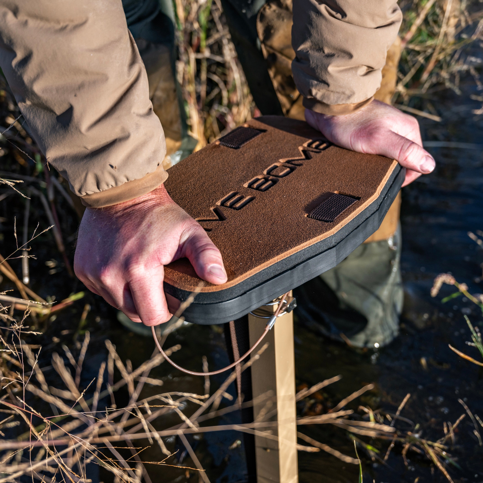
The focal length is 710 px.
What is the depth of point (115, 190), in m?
0.606
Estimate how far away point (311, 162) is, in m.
0.671
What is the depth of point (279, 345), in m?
0.661
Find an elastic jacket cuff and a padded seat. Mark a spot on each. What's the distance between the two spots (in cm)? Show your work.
Elastic jacket cuff: at (126, 190), depth ~ 60.6 cm
Padded seat: at (274, 212), depth ~ 61.1 cm
Offset across the image ~ 12.8 cm
Depth offset = 61.1 - 60.6 = 0.5 cm
Straight-line distance = sqrt(offset across the image**2 + depth offset**2) = sqrt(12.8**2 + 0.5**2) = 12.8 cm
